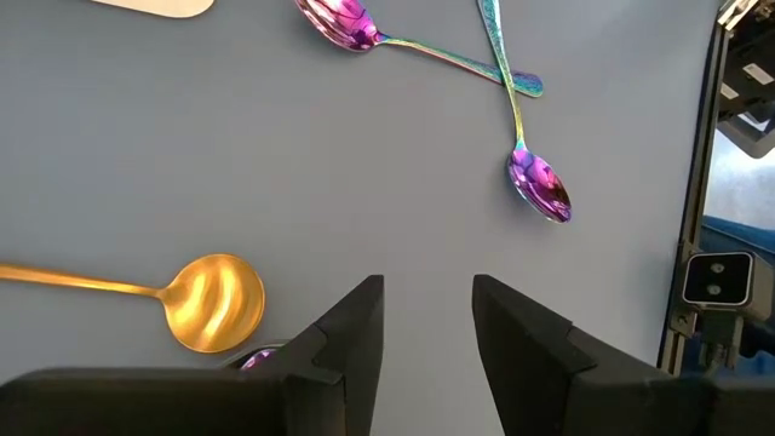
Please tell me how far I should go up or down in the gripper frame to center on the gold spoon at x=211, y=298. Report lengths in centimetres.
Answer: The up/down offset of the gold spoon at x=211, y=298 from the tool axis, in the gripper's own frame, is 4.7cm down.
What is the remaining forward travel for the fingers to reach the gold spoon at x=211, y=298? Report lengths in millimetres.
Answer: 74mm in the pointing direction.
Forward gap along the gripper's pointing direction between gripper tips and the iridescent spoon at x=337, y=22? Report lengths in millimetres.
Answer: Around 178mm to go.
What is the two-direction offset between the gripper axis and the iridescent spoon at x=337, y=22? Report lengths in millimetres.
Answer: The gripper should go 45mm to the left and 90mm up.
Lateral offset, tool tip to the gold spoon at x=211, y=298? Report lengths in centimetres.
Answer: My estimate is 10.0cm to the left.
